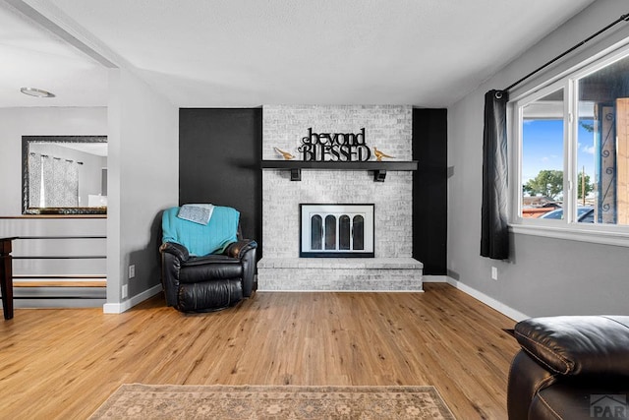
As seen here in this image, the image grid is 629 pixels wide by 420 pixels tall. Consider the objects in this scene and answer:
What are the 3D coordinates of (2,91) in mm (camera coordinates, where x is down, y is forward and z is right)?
(-1442, 4273, -3815)

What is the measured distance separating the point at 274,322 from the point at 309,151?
249 centimetres

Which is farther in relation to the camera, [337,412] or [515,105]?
[515,105]

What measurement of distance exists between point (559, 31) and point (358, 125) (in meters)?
2.55

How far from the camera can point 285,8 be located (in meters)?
2.48

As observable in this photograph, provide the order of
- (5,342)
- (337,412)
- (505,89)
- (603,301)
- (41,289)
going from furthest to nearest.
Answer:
(41,289) > (505,89) > (5,342) > (603,301) > (337,412)

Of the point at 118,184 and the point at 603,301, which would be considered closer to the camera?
the point at 603,301

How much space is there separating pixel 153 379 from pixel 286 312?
1563 mm

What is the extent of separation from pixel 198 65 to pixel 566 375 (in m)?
3.67

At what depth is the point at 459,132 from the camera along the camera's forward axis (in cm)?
461

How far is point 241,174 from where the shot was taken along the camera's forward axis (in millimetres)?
5055

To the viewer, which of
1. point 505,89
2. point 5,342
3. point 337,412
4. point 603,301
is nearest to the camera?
point 337,412

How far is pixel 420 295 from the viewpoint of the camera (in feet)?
13.8

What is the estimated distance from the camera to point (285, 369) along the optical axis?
2.24 m

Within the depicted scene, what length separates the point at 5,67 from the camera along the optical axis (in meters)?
3.53

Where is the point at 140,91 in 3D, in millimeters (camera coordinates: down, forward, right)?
(-1309, 3879, -1936)

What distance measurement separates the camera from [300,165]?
15.3 ft

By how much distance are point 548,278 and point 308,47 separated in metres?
2.81

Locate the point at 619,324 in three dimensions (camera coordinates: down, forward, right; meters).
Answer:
(0.38, 1.16, 1.01)

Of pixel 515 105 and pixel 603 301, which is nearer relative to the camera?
pixel 603 301

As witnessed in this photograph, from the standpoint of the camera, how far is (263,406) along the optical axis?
1.81m

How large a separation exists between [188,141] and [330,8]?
10.6 feet

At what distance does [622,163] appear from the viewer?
2285 millimetres
